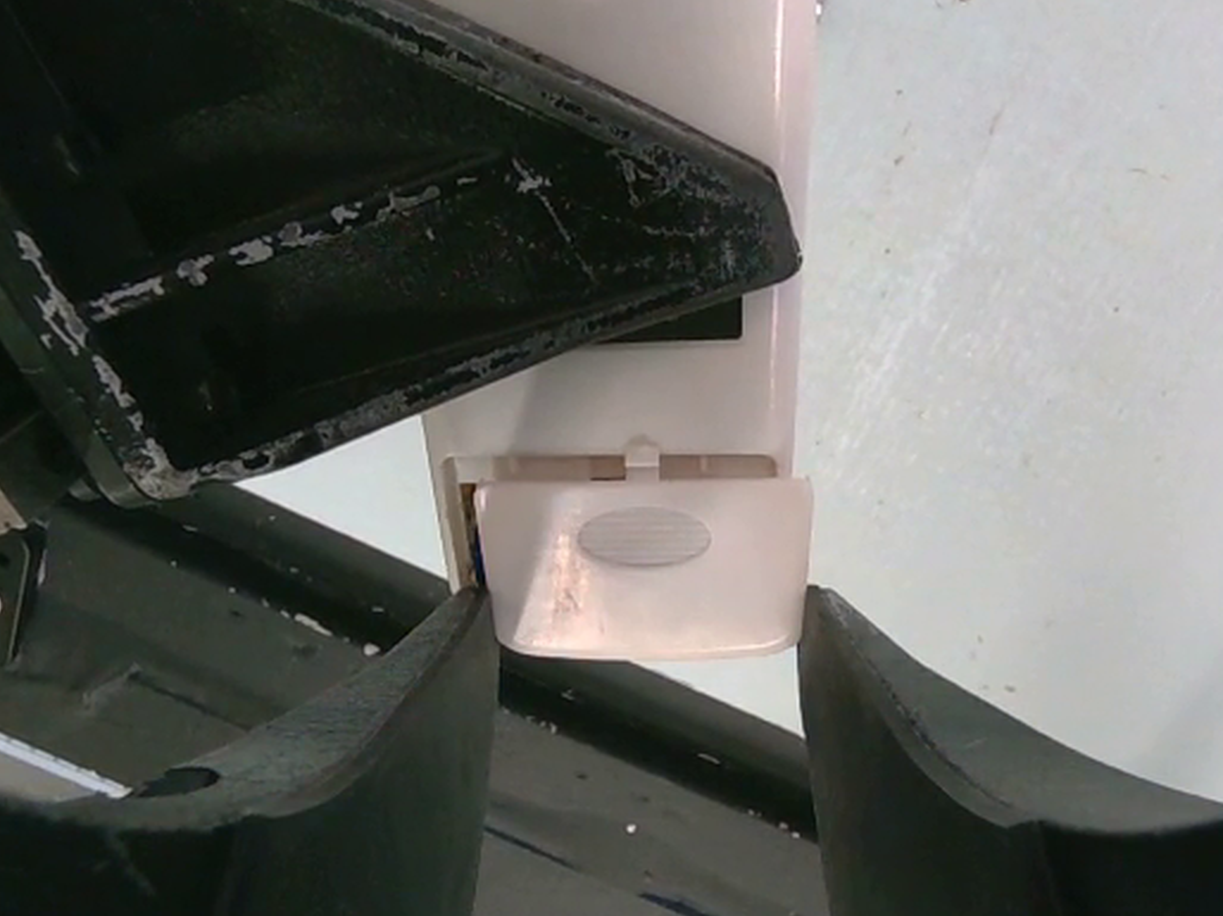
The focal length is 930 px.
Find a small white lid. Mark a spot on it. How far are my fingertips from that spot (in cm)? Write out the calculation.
Where the fingertips would meet: at (650, 604), depth ≈ 14.9 cm
Small white lid: at (603, 569), depth ≈ 13.5 cm
Forward = object depth − fingertip depth = 13.5 − 14.9 = -1.4 cm
Right of the fingertips ≈ -0.7 cm
Down from the fingertips ≈ -0.7 cm
Total distance = √(forward² + right² + down²) = √((-1.4)² + (-0.7)² + (-0.7)²) = 1.7 cm
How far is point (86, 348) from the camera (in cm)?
10.0
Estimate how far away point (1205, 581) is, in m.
0.324
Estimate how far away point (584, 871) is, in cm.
39.8
